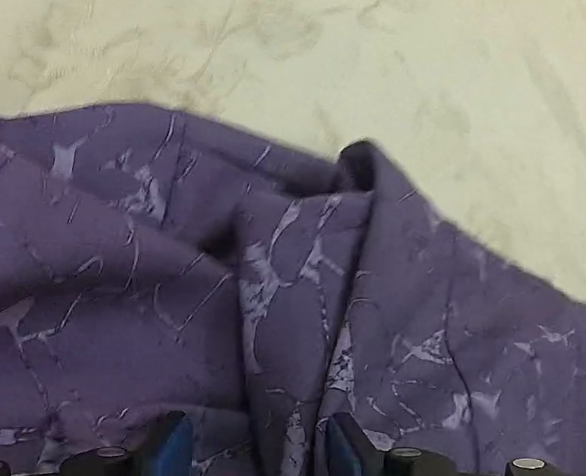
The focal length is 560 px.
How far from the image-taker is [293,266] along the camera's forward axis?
180 millimetres

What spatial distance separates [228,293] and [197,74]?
0.104 m

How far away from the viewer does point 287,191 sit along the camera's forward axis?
0.679 ft

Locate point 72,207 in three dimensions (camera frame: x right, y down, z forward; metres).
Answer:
(-0.055, -0.009, 0.133)

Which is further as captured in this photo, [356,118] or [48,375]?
[356,118]

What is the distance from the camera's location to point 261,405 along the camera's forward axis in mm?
152

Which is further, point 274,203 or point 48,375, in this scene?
point 274,203

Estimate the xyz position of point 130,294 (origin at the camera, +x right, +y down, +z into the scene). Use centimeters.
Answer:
(-4.3, 1.4, 14.1)

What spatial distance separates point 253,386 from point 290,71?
0.163 meters

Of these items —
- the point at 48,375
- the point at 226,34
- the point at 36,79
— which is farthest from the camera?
the point at 226,34

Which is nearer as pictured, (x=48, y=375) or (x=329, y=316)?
(x=48, y=375)

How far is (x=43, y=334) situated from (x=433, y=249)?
154 millimetres

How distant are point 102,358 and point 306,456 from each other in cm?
6.4

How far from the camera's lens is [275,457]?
0.147m

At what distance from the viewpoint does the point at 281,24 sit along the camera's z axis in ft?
0.904

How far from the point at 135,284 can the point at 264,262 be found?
0.147ft

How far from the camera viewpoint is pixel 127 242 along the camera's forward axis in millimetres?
138

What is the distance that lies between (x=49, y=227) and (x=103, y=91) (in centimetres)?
7.9

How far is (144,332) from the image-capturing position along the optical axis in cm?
14.2

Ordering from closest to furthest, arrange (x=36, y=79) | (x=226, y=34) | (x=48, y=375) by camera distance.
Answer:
(x=48, y=375) < (x=36, y=79) < (x=226, y=34)

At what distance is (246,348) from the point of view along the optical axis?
0.517ft

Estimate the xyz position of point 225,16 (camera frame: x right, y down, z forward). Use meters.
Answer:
(-0.031, -0.106, 0.249)

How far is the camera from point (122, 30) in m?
0.205
